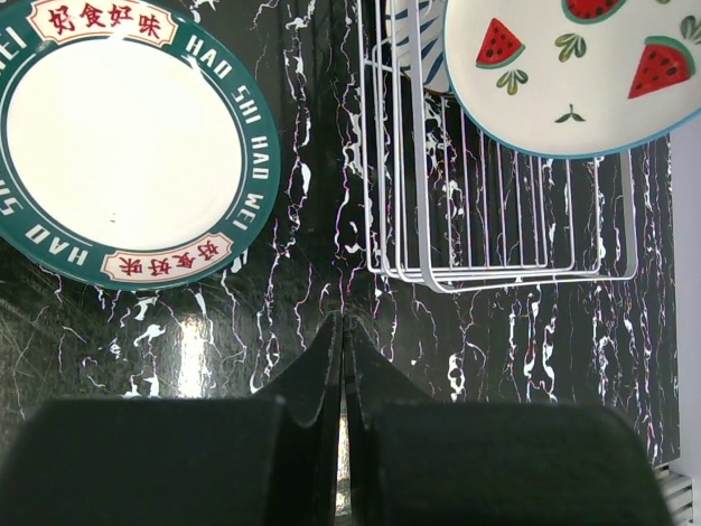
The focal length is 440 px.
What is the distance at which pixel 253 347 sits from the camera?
350 millimetres

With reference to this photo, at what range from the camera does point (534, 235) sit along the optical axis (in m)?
0.561

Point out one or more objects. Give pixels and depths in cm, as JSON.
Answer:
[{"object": "rack", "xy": [496, 219], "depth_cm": 52.2}]

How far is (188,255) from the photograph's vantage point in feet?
1.023

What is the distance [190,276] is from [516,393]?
41.0 centimetres

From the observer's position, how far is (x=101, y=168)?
293 mm

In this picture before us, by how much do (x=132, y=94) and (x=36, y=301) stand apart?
15.3cm

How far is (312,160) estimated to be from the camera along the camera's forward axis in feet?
1.278

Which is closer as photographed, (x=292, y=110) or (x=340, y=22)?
(x=292, y=110)

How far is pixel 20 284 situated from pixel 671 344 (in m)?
0.928

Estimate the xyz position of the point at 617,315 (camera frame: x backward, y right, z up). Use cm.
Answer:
(-66.7, 41.3, -8.1)

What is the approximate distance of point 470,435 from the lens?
3.2cm

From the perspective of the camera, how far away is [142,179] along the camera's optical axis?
30.6cm

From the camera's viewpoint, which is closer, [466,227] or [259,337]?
[259,337]

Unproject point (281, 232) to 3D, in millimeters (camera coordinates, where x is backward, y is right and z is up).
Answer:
(-369, -58, 26)

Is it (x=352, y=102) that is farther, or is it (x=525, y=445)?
(x=352, y=102)

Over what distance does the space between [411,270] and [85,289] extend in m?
0.274

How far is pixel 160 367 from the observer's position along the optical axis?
31.1cm
